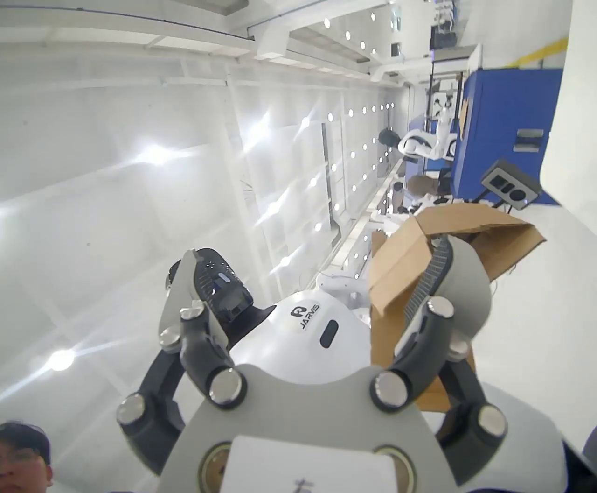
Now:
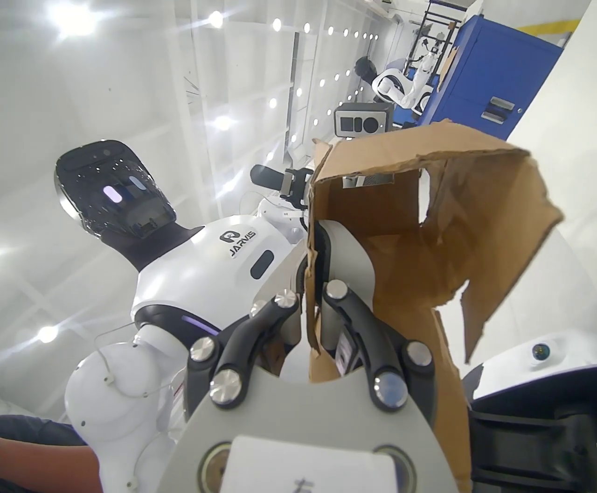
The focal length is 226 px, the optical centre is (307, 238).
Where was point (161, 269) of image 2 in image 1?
[246, 347]
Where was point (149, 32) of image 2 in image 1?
[210, 155]
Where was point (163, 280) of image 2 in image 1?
[249, 357]
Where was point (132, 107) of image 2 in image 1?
[202, 211]
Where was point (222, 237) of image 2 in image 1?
[292, 313]
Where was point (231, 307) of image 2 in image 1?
[308, 376]
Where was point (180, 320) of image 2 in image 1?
hidden
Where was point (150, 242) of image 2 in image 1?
[236, 324]
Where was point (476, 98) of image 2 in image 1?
[503, 136]
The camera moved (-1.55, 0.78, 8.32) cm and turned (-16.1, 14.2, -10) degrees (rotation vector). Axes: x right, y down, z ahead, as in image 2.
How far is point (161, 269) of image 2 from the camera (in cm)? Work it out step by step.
Same point in image 1: (246, 347)
Lens distortion: too large to triangulate
Depth by eye ≈ 37.5 cm
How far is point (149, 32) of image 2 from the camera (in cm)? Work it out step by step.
Same point in image 1: (210, 155)
Lens distortion: too large to triangulate
Depth by eye ≈ 257.9 cm
